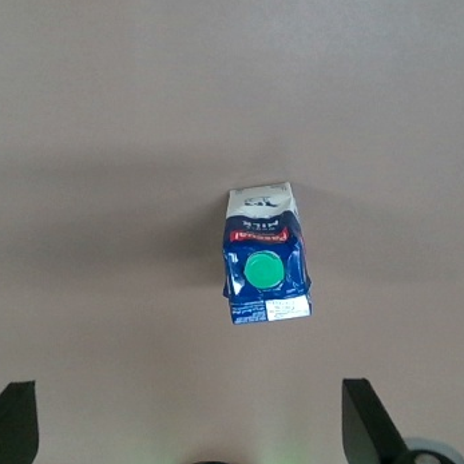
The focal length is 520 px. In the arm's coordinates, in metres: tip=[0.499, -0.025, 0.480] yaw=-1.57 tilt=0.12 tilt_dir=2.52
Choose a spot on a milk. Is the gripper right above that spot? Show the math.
Milk: pixel (264, 256)
Going straight down, the gripper lands at: (238, 163)
Offset right in the picture ~ 0.028 m
Offset up in the picture ~ -0.051 m
Picture right, in the arm's axes = (cos(yaw), sin(yaw)) = (cos(-1.57), sin(-1.57)) = (0.001, -1.000)
Picture up, in the arm's axes = (-sin(yaw), cos(yaw)) = (1.000, 0.001)
Move = offset right * picture right + offset up * picture up = 0.028 * (0.001, -1.000) + (-0.051) * (1.000, 0.001) = (-0.051, -0.028) m
Target = tip + move = (0.499, -0.025) + (-0.051, -0.028) = (0.448, -0.053) m
Length of the move = sqrt((-0.051)**2 + (-0.028)**2) = 0.058 m
Lined up (within 0.02 m)? 0.058 >= 0.02, so no
